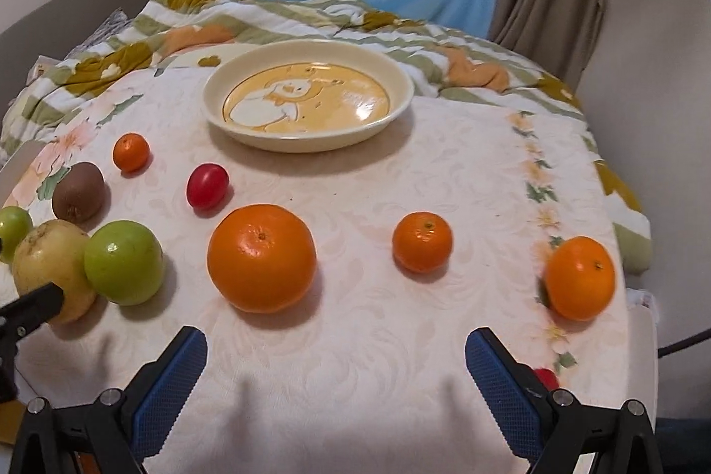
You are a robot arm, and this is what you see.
If the arm must grab whichever item is horizontally nearer the right edge of the image, which does it take, the small mandarin at x=423, y=242 or the red cherry tomato at x=207, y=186?
The small mandarin.
From the camera's view, to catch the red cherry tomato at x=207, y=186 before it topples sideways into the small mandarin at x=423, y=242, put the support on its right or left side?
Right.
